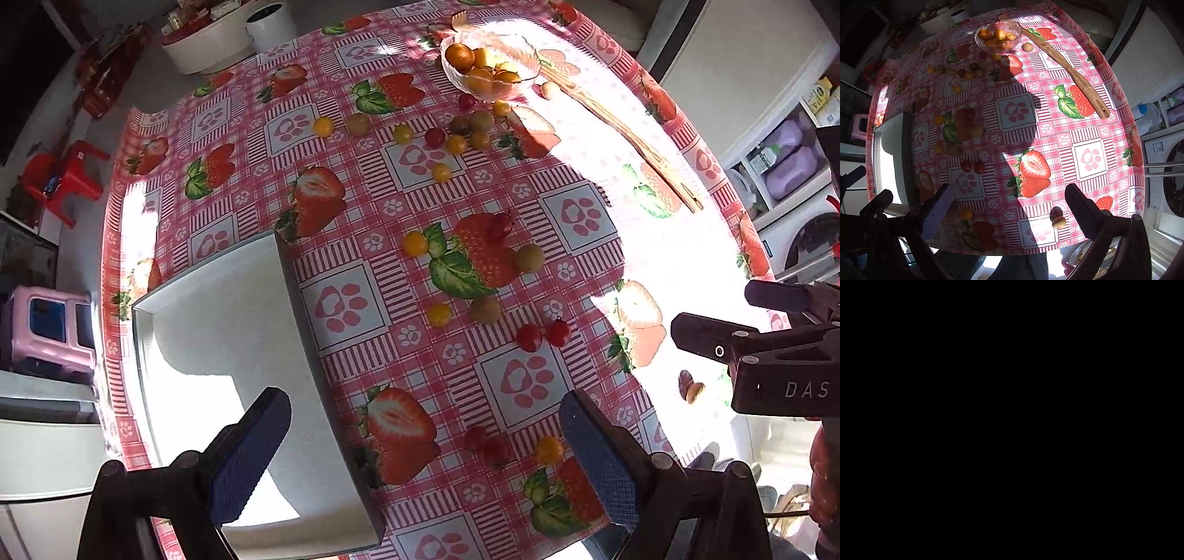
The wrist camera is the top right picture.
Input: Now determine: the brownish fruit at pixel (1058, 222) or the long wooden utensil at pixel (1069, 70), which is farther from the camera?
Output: The long wooden utensil is the farther one.
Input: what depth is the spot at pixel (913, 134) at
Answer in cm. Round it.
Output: Maybe 28 centimetres.
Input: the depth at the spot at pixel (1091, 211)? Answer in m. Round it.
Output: Roughly 0.06 metres.
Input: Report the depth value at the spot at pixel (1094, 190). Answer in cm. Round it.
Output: Approximately 21 centimetres.
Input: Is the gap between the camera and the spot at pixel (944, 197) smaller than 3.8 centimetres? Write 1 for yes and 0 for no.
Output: 0
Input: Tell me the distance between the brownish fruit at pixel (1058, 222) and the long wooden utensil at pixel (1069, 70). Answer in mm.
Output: roughly 310 millimetres
